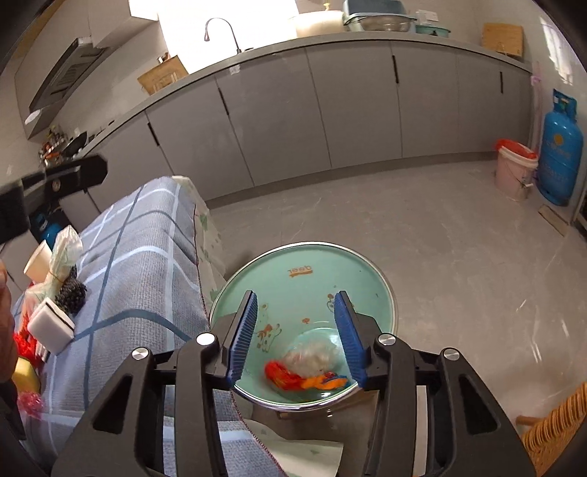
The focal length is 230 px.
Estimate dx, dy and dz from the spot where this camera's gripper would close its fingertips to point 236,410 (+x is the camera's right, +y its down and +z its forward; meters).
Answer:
(-0.052, 0.115, 0.027)

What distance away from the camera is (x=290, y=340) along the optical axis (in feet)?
1.31

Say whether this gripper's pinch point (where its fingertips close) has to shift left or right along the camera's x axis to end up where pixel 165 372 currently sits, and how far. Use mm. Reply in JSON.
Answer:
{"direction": "left", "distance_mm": 46}

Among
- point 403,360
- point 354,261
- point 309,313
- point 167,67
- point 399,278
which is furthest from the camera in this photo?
point 167,67

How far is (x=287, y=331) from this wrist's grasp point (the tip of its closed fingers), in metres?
0.30

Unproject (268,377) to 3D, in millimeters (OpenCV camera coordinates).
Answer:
(-39, 206, 298)

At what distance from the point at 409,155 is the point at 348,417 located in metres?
1.22

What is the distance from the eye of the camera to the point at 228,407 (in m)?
0.15

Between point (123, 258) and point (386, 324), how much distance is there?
0.32m

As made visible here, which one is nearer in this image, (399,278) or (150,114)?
(399,278)

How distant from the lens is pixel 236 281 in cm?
30.1

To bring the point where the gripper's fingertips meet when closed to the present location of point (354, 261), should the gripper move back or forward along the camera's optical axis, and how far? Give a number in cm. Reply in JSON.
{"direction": "forward", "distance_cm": 15.2}

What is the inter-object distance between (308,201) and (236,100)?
61.1 cm

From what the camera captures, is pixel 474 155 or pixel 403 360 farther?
pixel 474 155

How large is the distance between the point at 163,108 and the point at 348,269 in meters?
1.16

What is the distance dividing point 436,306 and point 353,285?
0.44 metres

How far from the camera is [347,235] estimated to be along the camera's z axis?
0.88m

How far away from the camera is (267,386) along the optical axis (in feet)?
0.89

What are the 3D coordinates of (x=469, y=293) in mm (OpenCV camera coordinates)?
(555, 166, 545)

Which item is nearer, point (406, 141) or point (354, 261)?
point (354, 261)

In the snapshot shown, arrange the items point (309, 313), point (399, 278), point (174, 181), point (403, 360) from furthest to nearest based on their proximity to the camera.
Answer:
point (399, 278)
point (174, 181)
point (309, 313)
point (403, 360)

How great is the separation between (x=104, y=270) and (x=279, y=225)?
83.5cm

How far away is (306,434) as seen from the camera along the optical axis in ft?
1.26

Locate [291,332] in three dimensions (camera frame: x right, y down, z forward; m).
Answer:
(-0.006, 0.169, 0.398)

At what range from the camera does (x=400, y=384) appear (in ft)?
0.17

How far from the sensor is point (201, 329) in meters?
0.22

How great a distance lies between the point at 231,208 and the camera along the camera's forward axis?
125.0 centimetres
